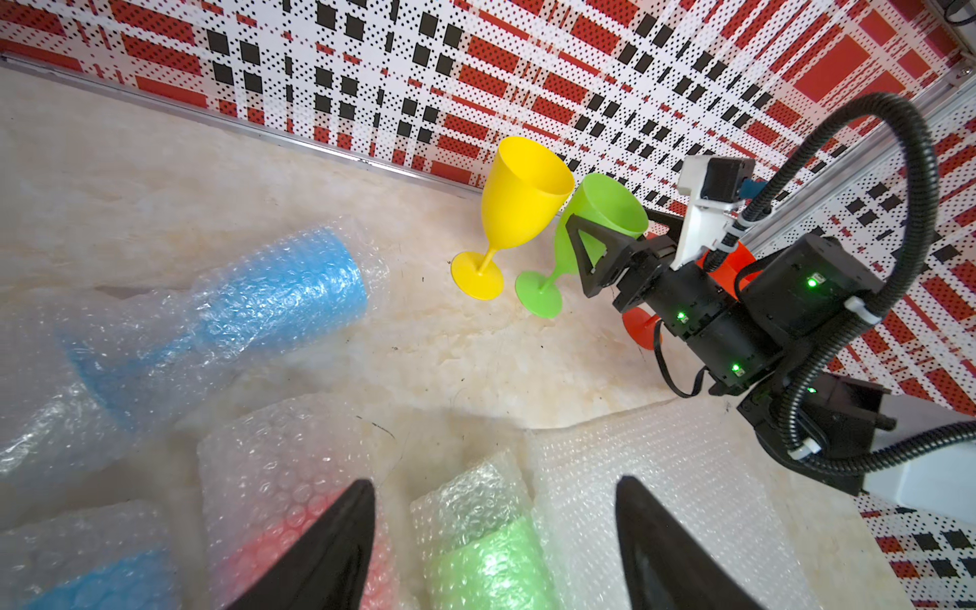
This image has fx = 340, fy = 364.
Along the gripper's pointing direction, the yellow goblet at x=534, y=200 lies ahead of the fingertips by 263 mm.
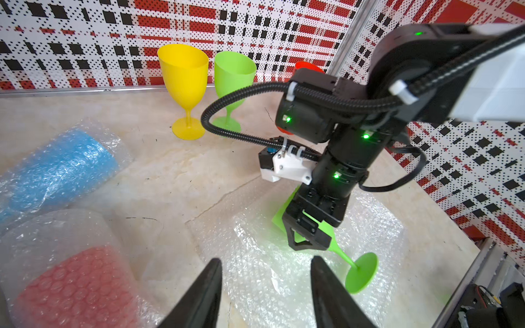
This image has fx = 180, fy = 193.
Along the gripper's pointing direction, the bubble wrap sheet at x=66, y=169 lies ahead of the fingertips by 162 mm.
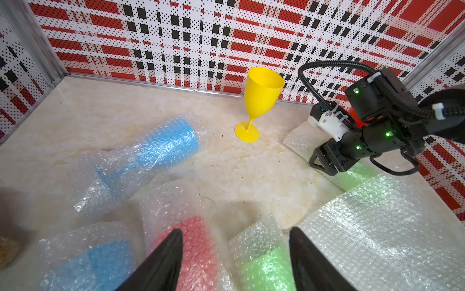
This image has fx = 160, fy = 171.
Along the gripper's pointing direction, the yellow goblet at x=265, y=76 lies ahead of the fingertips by 356 mm.
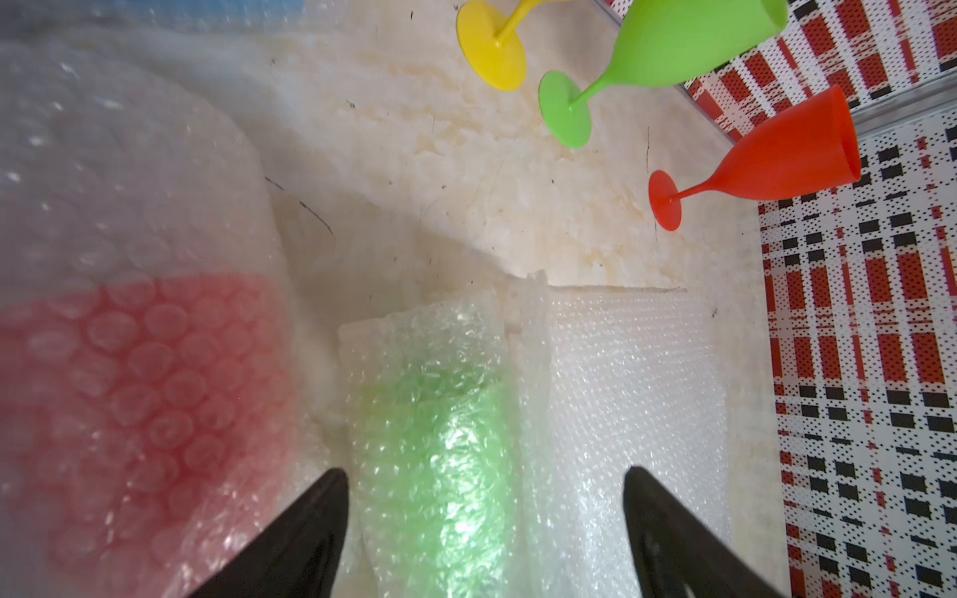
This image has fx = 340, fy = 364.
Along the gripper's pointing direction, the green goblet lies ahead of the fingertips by 218 mm.
